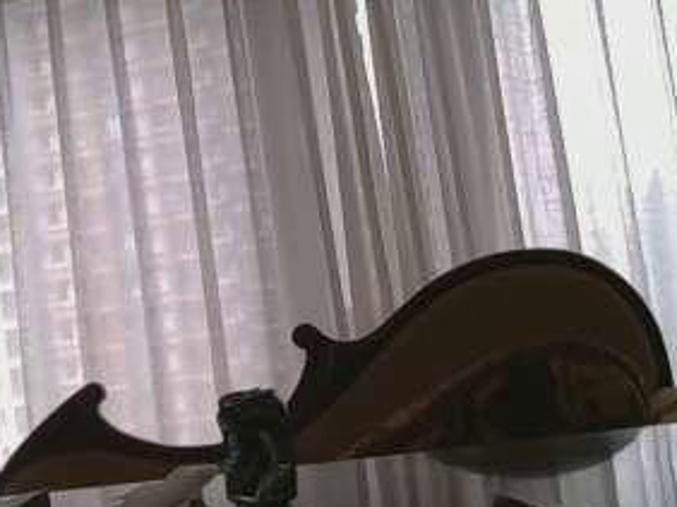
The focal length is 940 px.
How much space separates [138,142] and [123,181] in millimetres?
129

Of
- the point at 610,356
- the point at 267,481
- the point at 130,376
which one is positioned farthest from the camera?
the point at 130,376

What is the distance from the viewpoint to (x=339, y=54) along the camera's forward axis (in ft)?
9.618

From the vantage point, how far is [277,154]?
9.550 feet

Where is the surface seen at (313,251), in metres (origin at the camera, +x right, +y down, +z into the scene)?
(-0.083, -0.007, 2.883)

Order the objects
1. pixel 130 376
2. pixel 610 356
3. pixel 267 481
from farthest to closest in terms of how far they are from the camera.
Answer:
pixel 130 376, pixel 610 356, pixel 267 481

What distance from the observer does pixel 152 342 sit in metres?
2.874

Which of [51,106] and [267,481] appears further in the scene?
[51,106]

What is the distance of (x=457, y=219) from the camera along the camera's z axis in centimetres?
289.0

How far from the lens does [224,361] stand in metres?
2.863

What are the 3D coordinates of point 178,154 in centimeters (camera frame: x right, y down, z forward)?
(-50.3, -30.8, 292.0)

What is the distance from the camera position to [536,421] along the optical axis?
193.7cm

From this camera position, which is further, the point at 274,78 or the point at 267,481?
the point at 274,78

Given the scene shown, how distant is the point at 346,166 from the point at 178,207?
0.533 meters

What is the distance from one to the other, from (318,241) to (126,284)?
0.614 metres

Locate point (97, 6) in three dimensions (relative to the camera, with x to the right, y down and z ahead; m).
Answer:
(-0.774, -0.793, 2.969)

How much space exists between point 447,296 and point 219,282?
890 millimetres

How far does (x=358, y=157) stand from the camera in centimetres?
290.0

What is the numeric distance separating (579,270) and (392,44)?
1.064 meters

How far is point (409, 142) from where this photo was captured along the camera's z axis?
9.526ft

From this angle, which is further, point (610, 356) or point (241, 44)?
point (241, 44)

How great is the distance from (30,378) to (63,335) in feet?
0.579

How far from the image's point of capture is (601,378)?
195.9 centimetres
